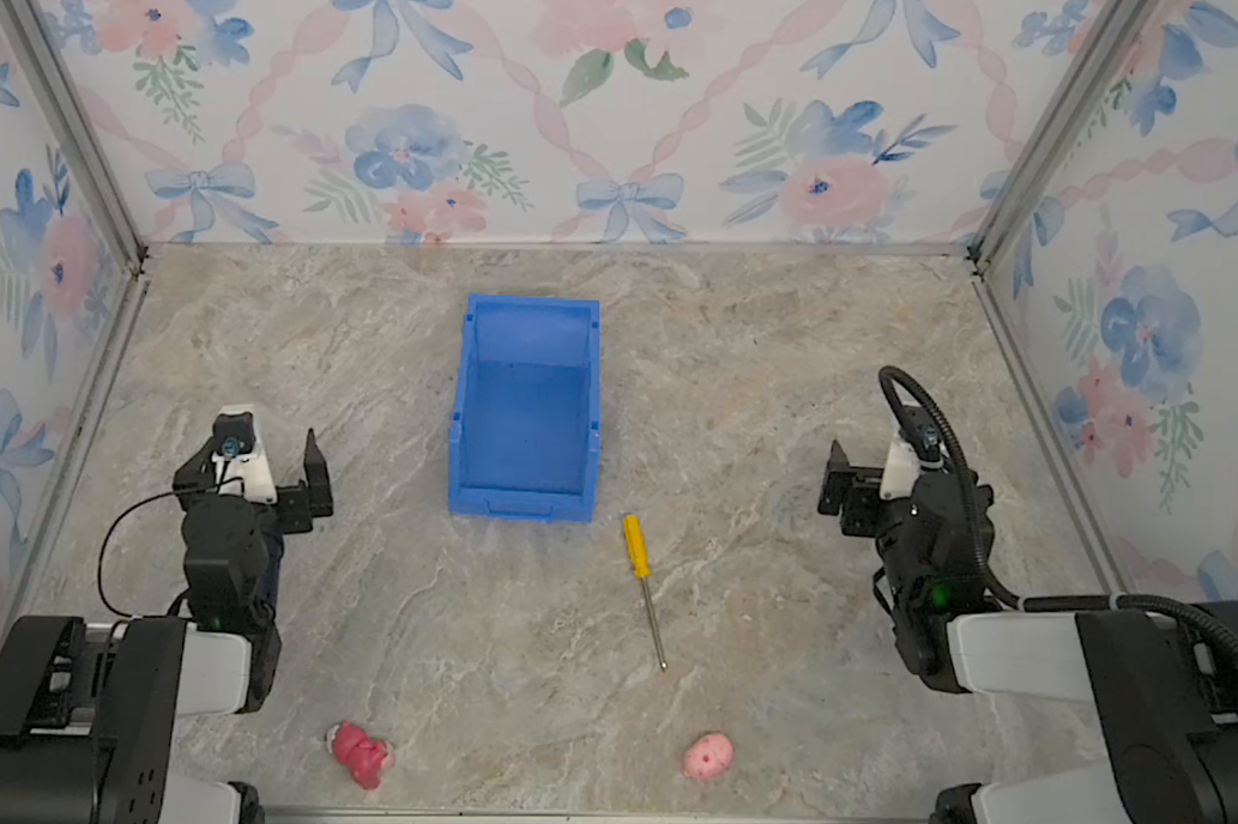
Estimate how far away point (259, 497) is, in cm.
80.8
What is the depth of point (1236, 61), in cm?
84.0
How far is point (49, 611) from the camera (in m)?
0.91
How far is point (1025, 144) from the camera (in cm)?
112.3
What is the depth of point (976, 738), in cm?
83.6
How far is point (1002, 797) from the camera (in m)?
0.65
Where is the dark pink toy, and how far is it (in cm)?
(367, 758), 79.0 cm
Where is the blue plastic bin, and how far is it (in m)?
(529, 407), 1.072 m
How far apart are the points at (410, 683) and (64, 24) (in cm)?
80.4
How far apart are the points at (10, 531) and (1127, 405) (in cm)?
124.0
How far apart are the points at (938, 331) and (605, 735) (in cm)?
66.5
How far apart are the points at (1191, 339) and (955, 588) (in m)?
0.41
